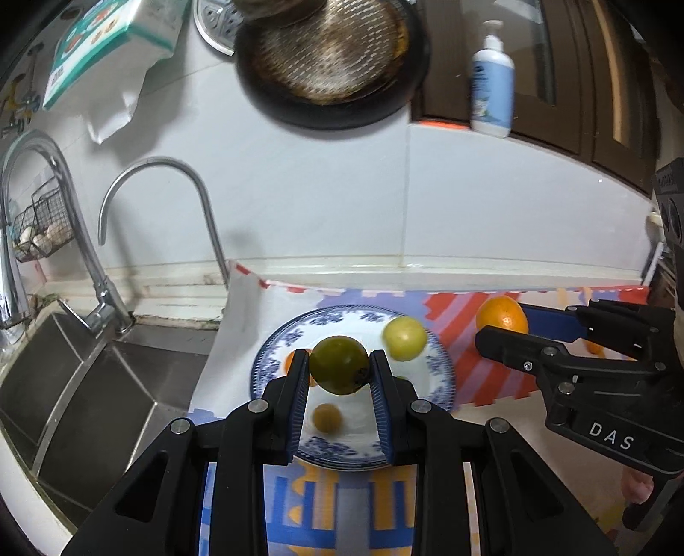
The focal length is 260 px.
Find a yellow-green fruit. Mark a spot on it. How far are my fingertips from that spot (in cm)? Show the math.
Where the fingertips would meet: pixel (338, 359), depth: about 13.1 cm
Yellow-green fruit: pixel (404, 338), depth: about 26.8 cm
Ahead = object depth - fingertip depth = 26.8 - 13.1 = 13.7 cm
Right of the fingertips: about 7.0 cm
Down from the fingertips: about 1.5 cm
Straight-line distance = sqrt(ahead^2 + right^2 + down^2) = sqrt(13.7^2 + 7.0^2 + 1.5^2) = 15.5 cm
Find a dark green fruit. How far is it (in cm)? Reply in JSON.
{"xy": [338, 365], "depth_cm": 10.8}
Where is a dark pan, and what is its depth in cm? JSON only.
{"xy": [334, 64], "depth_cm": 19.3}
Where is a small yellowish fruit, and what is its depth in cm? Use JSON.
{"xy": [327, 418], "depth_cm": 21.5}
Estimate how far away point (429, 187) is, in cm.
30.9
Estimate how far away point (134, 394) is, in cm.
26.8
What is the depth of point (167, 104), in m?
0.24
